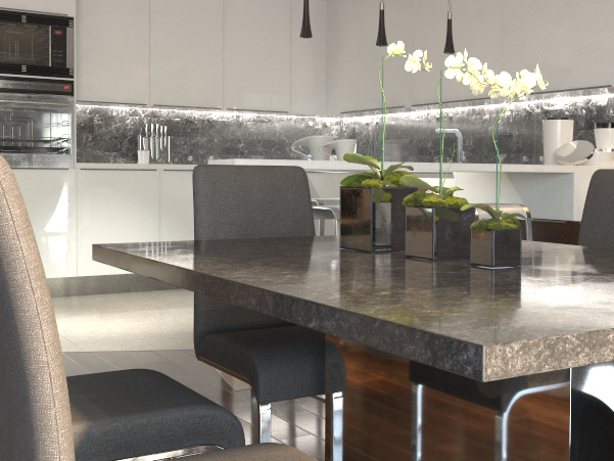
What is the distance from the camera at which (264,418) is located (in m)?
2.35

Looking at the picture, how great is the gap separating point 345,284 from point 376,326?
1.14ft

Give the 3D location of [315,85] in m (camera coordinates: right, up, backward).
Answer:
(0.08, 1.31, -8.21)

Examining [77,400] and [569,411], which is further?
[77,400]

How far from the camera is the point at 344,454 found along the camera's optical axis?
86.7 inches

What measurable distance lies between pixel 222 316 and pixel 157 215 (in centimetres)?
472

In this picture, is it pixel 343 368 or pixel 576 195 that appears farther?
pixel 576 195

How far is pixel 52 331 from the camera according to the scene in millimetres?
1021

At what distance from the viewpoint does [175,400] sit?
1873mm

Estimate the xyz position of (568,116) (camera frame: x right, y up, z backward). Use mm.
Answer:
(1745, 770, -5845)

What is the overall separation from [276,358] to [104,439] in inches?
27.3

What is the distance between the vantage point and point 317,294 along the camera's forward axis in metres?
1.37

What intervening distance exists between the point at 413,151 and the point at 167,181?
2.00 meters

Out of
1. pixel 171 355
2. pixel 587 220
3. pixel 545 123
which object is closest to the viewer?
pixel 587 220

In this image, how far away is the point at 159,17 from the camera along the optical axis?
24.8 ft

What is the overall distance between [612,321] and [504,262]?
0.65 m

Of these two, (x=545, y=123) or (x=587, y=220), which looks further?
(x=545, y=123)

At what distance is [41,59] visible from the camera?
6.97 m

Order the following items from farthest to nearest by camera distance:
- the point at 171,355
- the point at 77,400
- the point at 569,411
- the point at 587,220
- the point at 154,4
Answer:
the point at 154,4 → the point at 171,355 → the point at 587,220 → the point at 77,400 → the point at 569,411

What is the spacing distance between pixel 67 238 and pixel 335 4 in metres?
3.02

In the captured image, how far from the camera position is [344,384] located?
2192 mm

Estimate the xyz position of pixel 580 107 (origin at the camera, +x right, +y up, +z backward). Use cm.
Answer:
(180, 81, -574)

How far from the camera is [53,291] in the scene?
714 cm
